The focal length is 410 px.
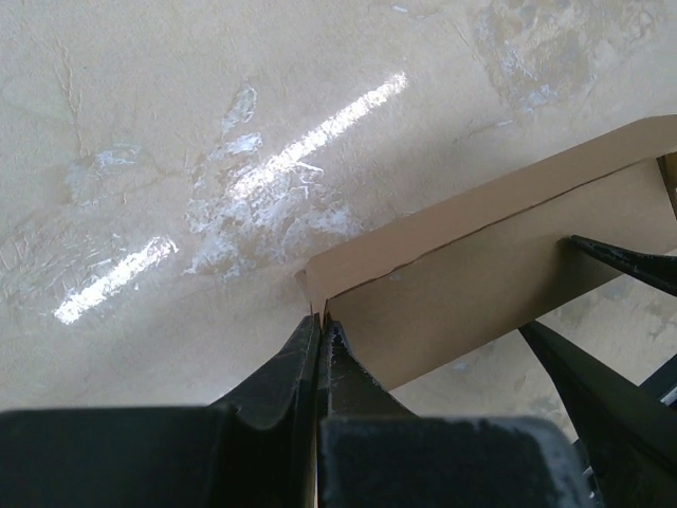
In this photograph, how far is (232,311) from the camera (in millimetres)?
252

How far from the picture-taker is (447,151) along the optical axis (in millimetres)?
269

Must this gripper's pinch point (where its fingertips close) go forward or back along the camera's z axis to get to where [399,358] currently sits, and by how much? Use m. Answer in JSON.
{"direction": "forward", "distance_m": 0.021}

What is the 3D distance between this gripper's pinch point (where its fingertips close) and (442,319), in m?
0.053

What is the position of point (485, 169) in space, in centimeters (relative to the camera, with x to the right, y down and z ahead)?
(9.3, -5.8, 27.4)

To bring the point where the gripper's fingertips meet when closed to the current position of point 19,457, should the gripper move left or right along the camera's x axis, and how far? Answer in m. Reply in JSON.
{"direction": "left", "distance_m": 0.016}

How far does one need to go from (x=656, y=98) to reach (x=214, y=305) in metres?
0.339

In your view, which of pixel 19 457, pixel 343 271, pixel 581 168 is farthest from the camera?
pixel 581 168

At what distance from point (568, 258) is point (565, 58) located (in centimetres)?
17.5

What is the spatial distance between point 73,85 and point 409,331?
22.5cm

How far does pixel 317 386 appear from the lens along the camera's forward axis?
0.088m

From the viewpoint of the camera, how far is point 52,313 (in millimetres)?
234

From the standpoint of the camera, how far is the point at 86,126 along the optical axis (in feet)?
0.751

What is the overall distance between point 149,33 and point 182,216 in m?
0.104

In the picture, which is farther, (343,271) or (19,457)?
(343,271)

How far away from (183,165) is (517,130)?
0.710ft

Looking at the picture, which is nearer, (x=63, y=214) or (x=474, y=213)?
(x=474, y=213)

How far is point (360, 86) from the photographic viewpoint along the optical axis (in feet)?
0.836

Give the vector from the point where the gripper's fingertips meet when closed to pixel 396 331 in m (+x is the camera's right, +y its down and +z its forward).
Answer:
(0.029, 0.006, 0.018)

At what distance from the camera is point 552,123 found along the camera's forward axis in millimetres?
281

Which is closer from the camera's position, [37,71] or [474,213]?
[474,213]

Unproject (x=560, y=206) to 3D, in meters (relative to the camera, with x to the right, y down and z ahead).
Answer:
(0.091, -0.021, 0.173)

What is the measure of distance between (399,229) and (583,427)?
9.8 cm

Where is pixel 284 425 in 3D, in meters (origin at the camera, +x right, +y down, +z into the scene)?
(-0.009, 0.023, 0.057)

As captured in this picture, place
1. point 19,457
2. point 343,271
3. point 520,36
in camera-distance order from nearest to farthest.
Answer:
point 19,457 < point 343,271 < point 520,36

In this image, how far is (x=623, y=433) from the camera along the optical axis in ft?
0.426

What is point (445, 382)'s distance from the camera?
28.3 cm
